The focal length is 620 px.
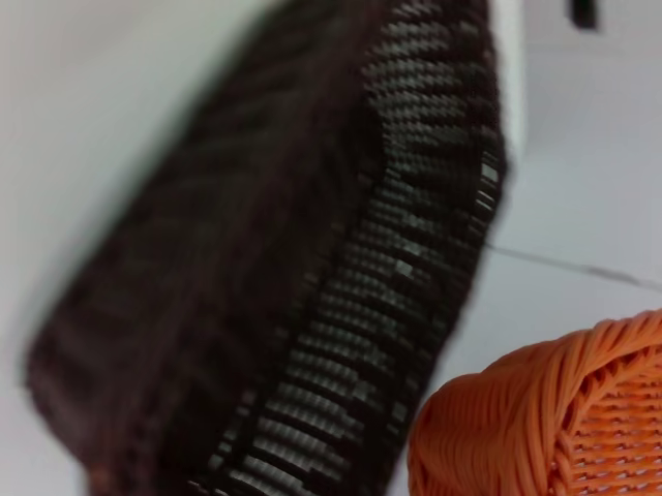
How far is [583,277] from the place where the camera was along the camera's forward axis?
79.9cm

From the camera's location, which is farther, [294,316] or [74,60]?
[294,316]

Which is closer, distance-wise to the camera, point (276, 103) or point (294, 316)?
point (276, 103)

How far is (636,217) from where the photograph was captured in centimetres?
78.9

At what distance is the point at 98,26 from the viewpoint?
24.4 centimetres

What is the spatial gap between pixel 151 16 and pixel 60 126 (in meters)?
0.06

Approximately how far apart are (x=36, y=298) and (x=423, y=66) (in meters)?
0.23

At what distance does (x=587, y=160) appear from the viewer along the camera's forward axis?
0.82m

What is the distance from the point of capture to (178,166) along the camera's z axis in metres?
0.26

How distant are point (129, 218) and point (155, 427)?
11.3 centimetres

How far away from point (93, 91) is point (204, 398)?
170 mm

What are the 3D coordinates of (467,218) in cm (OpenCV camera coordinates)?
(8.5, -2.0, 41.4)

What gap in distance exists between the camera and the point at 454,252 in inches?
16.10

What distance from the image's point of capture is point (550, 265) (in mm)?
813

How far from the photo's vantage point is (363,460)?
36.0cm

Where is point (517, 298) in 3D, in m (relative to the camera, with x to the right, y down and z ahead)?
(0.235, 0.064, 0.821)

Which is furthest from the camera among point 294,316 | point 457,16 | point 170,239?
point 294,316
